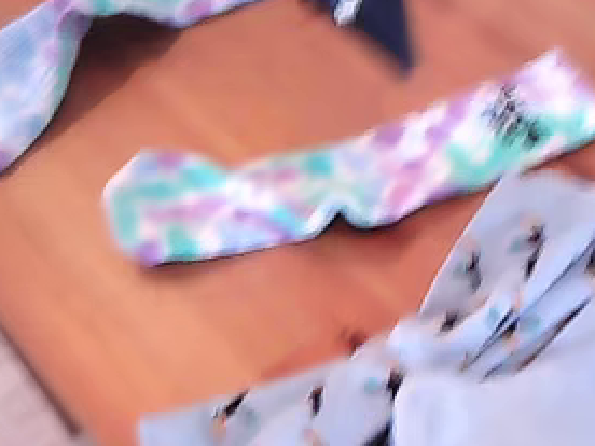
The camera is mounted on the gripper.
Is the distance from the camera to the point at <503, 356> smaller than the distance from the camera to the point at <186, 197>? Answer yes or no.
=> yes
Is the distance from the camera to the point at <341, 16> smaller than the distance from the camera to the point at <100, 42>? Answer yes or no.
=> yes
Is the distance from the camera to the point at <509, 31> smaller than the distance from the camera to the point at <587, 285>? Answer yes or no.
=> no
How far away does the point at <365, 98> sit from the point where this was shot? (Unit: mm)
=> 646
